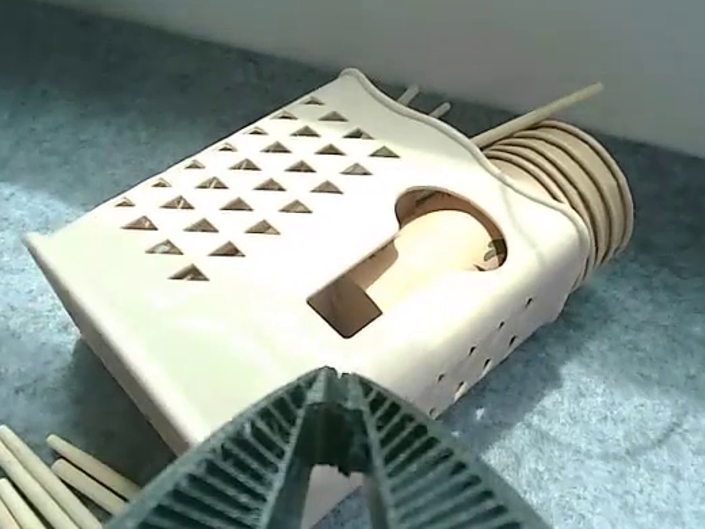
[request] Quick one: the surface at (114, 441) nearer the lens than the surface at (212, 71)? (Y/N)
[reply] Y
[request] Compute the norm of the vector from the surface at (84, 96) to the cups at (580, 186). Give it in centimetres.
[reply] 31.2cm
[request] Is it the cups at (580, 186) or the surface at (663, 87) that's farther from the camera?
[reply] the surface at (663, 87)
[request] Assess if the surface at (151, 376) is at a larger distance from the camera than the surface at (84, 96). (Y/N)
[reply] N
[request] How far away does the surface at (286, 300) sit from the point where this was shot, in centimetres?
[reply] 20.6cm
[request] How long would a straight line from the surface at (663, 87) to the surface at (114, 441) be, in centimetres?
[reply] 33.8cm
